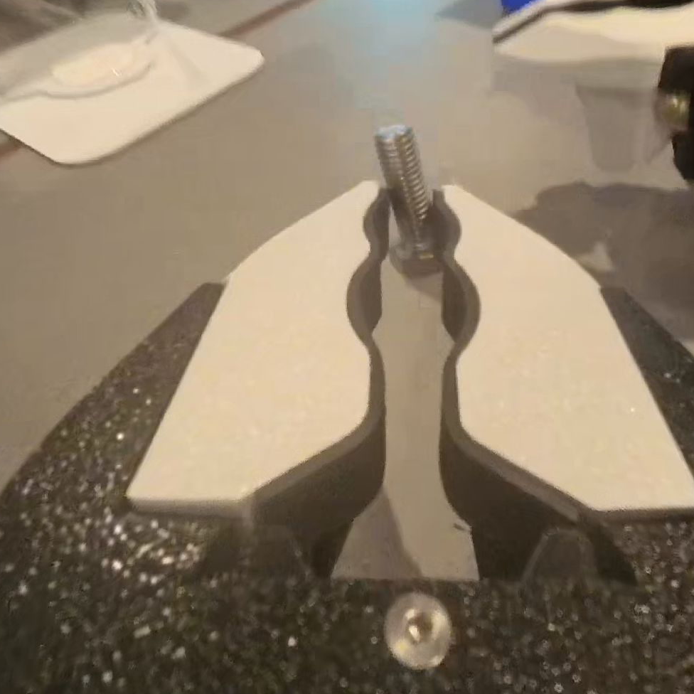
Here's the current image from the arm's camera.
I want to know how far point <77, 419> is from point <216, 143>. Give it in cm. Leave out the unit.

31.2

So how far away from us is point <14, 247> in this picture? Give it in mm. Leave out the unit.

320

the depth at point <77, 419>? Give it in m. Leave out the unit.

0.080

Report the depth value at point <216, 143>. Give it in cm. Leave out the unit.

35.5

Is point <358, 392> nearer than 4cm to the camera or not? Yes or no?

no

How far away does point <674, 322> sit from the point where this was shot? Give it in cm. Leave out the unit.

22.3

